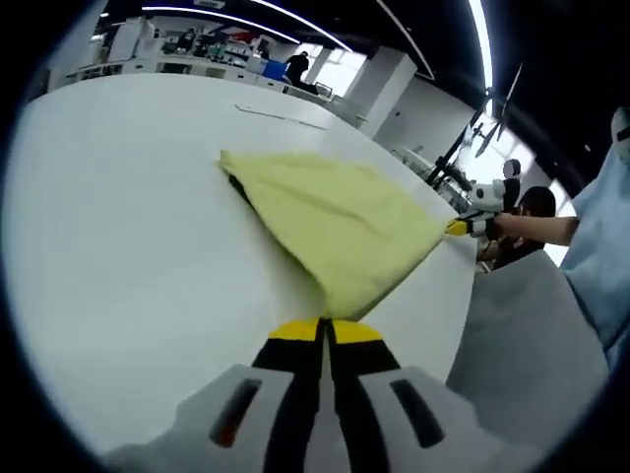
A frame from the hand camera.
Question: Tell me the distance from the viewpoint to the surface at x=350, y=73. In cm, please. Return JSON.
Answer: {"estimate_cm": 413.9}

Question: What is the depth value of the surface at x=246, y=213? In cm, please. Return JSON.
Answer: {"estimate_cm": 16.7}

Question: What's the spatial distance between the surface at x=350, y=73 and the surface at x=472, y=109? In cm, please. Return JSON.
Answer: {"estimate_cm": 313.1}

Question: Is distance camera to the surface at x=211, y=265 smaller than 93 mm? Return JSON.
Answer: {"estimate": false}

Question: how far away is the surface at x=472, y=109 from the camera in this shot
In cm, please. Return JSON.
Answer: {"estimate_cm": 316.3}

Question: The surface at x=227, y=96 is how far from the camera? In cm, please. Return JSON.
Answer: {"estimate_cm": 46.1}

